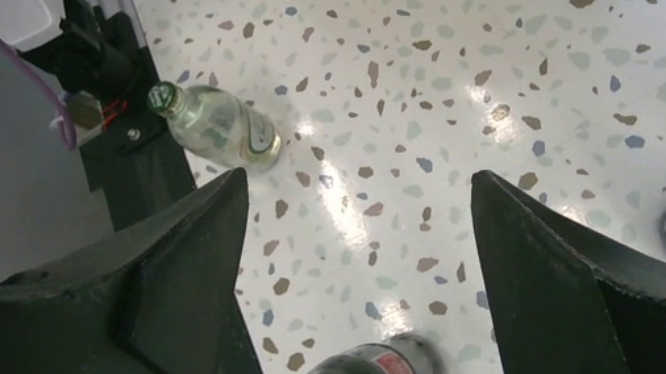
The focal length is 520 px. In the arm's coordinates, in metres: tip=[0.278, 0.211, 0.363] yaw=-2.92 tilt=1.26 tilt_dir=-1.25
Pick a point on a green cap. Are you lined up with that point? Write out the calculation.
Green cap: pixel (163, 92)
Where the gripper would land if lowered vertically: (471, 273)
Gap right in the picture ≈ -0.220 m
Gap up in the picture ≈ 0.130 m
Picture right, in the arm's axes = (cos(yaw), sin(yaw)) = (cos(-2.92), sin(-2.92)) = (-0.976, -0.220)
Picture up, in the arm's axes = (-sin(yaw), cos(yaw)) = (0.220, -0.976)
Move = gap right × picture right + gap up × picture up = -0.220 × (-0.976, -0.220) + 0.130 × (0.220, -0.976) = (0.243, -0.078) m
New position = tip + move = (0.278, 0.211) + (0.243, -0.078) = (0.521, 0.133) m
Length of the move = √(0.243² + (-0.078)²) = 0.255 m
Lined up (within 0.02 m)? 0.255 ≥ 0.02, so no
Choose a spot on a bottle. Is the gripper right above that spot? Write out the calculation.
Bottle: pixel (213, 124)
Where the gripper would land if lowered vertically: (471, 273)
Gap right in the picture ≈ -0.202 m
Gap up in the picture ≈ 0.119 m
Picture right, in the arm's axes = (cos(yaw), sin(yaw)) = (cos(-2.92), sin(-2.92)) = (-0.976, -0.220)
Picture up, in the arm's axes = (-sin(yaw), cos(yaw)) = (0.220, -0.976)
Move = gap right × picture right + gap up × picture up = -0.202 × (-0.976, -0.220) + 0.119 × (0.220, -0.976) = (0.223, -0.072) m
New position = tip + move = (0.278, 0.211) + (0.223, -0.072) = (0.501, 0.139) m
Length of the move = √(0.223² + (-0.072)²) = 0.234 m
Lined up (within 0.02 m)? 0.234 ≥ 0.02, so no
